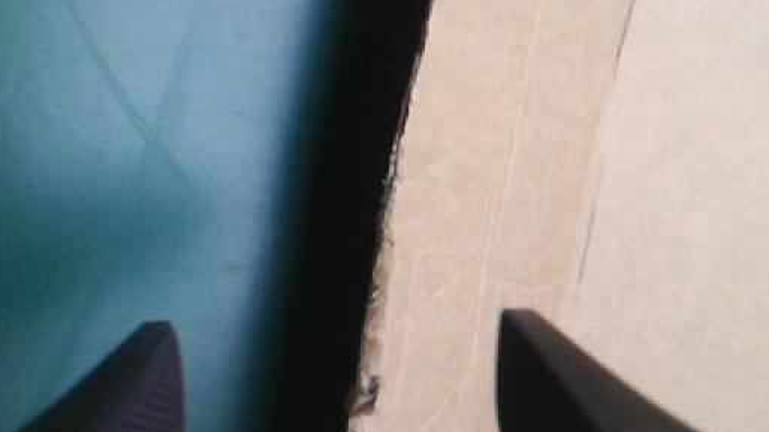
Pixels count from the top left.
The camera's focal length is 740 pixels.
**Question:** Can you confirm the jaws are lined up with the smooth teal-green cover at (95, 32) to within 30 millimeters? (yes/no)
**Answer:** no

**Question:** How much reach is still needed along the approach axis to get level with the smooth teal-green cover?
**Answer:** 66 millimeters

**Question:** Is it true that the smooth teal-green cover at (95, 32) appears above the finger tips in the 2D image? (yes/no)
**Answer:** yes

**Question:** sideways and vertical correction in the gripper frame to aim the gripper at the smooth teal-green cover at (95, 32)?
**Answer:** left 54 millimeters / up 43 millimeters

